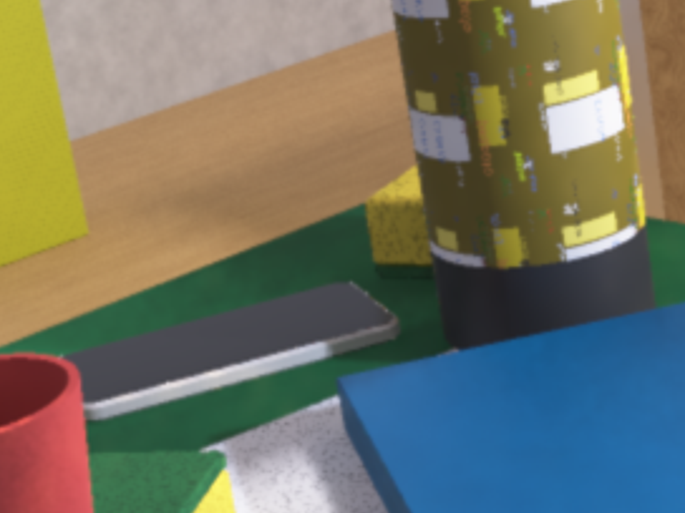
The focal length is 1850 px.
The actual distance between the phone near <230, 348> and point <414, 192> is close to 127 mm.
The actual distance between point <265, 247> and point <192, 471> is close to 333 mm.
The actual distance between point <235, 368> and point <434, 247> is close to 97 mm.
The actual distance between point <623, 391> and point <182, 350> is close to 224 mm.
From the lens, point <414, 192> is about 862 mm away.
